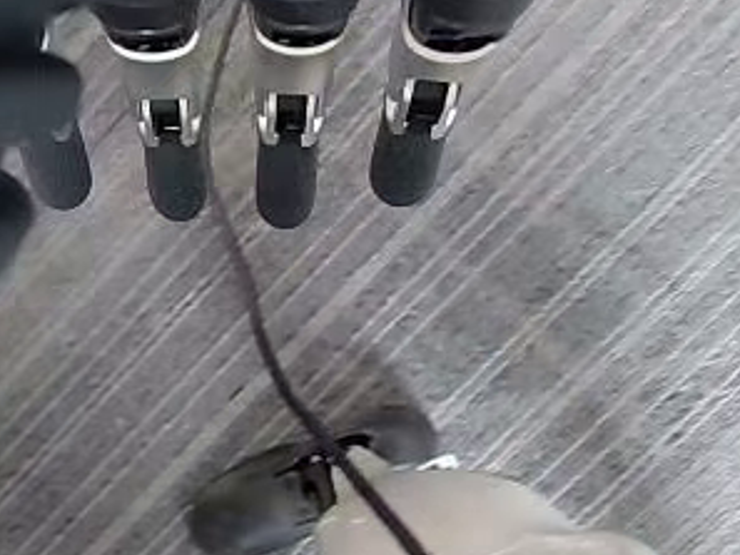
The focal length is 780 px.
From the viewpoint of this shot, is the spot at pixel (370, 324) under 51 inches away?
Yes
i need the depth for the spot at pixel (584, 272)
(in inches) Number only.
21.6
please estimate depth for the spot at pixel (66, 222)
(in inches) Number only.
21.8
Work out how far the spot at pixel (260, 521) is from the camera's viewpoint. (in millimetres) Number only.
519
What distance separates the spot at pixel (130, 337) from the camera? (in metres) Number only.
0.552
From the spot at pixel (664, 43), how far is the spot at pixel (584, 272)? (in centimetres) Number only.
15.2
